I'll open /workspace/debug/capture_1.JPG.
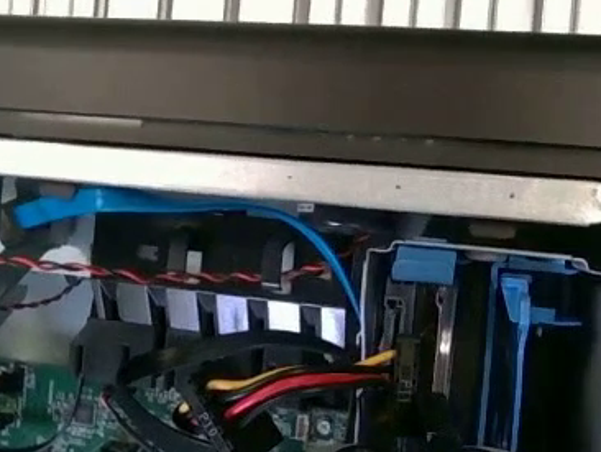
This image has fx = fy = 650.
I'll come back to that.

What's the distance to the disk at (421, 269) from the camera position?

From where the picture was taken, the disk at (421, 269) is about 17.0 centimeters away.

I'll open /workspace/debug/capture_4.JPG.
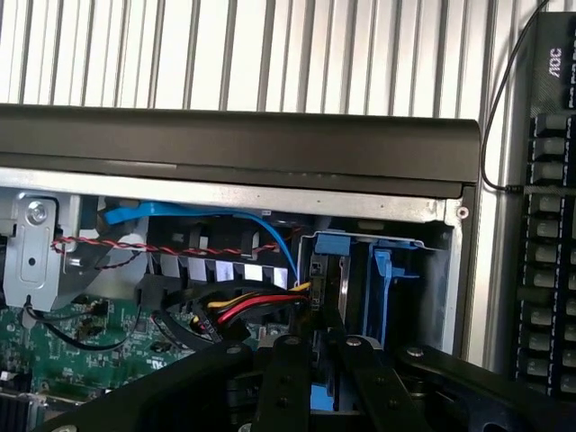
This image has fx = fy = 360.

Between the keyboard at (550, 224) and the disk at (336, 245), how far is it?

Straight-line distance, the disk at (336, 245) to the keyboard at (550, 224): 20.1 centimeters.

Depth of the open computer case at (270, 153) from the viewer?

From where the picture was taken, the open computer case at (270, 153) is about 16.4 centimeters away.

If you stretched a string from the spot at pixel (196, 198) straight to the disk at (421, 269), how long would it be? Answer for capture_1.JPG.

The straight-line distance between the spot at pixel (196, 198) and the disk at (421, 269) is 7.0 centimeters.

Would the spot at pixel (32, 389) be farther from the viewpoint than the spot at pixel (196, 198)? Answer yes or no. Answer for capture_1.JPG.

yes

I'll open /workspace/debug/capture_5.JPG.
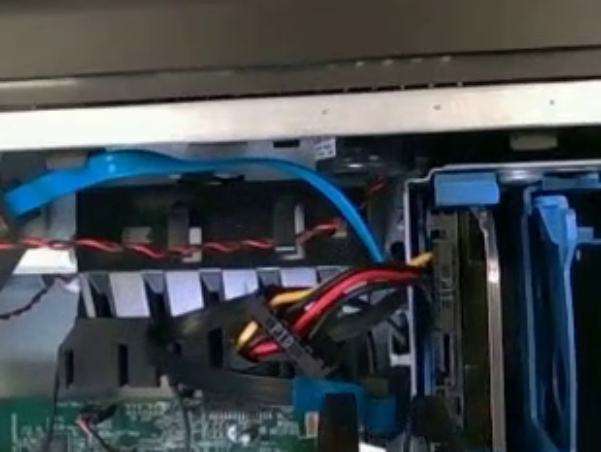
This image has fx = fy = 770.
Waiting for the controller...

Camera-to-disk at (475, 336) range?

The distance between the lens and the disk at (475, 336) is 20.5 centimeters.

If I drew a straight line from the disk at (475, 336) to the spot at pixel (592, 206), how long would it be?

The straight-line distance between the disk at (475, 336) and the spot at pixel (592, 206) is 6.4 centimeters.

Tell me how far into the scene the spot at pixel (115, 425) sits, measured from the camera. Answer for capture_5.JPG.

From the lens, the spot at pixel (115, 425) is about 35.8 centimeters away.

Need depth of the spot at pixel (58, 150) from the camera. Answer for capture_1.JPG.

The distance from the camera to the spot at pixel (58, 150) is 18.7 centimeters.

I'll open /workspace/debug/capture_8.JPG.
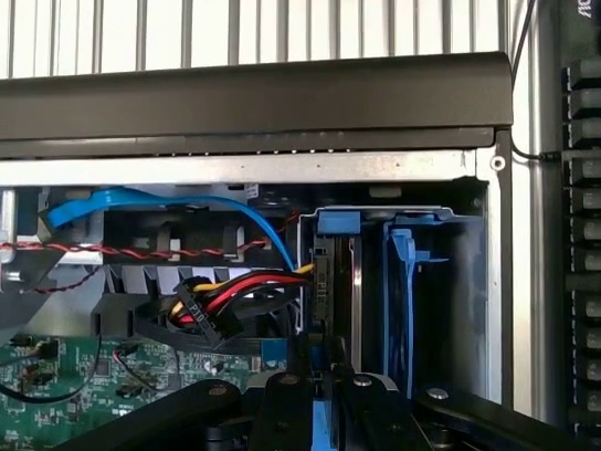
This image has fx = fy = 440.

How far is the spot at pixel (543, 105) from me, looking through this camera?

Looking through the camera, the spot at pixel (543, 105) is about 31.7 centimeters away.

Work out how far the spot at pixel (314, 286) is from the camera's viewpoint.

The camera depth at the spot at pixel (314, 286) is 16.8 centimeters.

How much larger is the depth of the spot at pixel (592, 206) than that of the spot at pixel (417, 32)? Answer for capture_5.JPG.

Subtracting the depth of the spot at pixel (417, 32) from that of the spot at pixel (592, 206) gives 4.8 centimeters.

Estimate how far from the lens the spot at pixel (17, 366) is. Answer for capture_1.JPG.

The spot at pixel (17, 366) is at a depth of 37.0 centimeters.

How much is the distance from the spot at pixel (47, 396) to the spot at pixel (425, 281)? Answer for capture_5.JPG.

The actual distance between the spot at pixel (47, 396) and the spot at pixel (425, 281) is close to 23.9 centimeters.

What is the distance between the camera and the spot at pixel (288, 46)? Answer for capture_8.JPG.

The distance between the lens and the spot at pixel (288, 46) is 34.8 centimeters.

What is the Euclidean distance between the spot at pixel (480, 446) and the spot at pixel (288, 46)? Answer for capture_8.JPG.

The straight-line distance between the spot at pixel (480, 446) and the spot at pixel (288, 46) is 32.1 centimeters.

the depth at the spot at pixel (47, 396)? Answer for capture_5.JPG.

The camera is separated from the spot at pixel (47, 396) by 37.0 centimeters.

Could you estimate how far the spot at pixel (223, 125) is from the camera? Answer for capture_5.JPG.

The photo places the spot at pixel (223, 125) at a depth of 19.6 centimeters.

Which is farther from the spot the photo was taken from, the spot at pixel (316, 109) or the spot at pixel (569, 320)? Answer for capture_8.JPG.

Of the spot at pixel (316, 109) and the spot at pixel (569, 320), the one with the larger depth is the spot at pixel (569, 320).

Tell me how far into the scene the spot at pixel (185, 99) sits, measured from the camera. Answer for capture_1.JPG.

From where the picture was taken, the spot at pixel (185, 99) is about 17.6 centimeters away.

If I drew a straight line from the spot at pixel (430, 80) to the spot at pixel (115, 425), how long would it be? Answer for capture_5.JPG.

The vector from the spot at pixel (430, 80) to the spot at pixel (115, 425) has a length of 24.4 centimeters.

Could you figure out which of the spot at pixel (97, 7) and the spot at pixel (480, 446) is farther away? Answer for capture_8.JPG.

Seen from the camera, of the spot at pixel (97, 7) and the spot at pixel (480, 446) the further one is the spot at pixel (97, 7).

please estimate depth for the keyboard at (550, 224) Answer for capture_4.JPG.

The distance between the lens and the keyboard at (550, 224) is 26.6 centimeters.

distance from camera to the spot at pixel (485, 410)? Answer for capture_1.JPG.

Relative to the camera, the spot at pixel (485, 410) sits at a depth of 20.6 centimeters.

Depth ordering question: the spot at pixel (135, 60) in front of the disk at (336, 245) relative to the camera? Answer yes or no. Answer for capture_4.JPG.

no

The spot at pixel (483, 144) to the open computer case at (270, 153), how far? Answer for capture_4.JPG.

The vector from the spot at pixel (483, 144) to the open computer case at (270, 153) has a length of 23.5 centimeters.

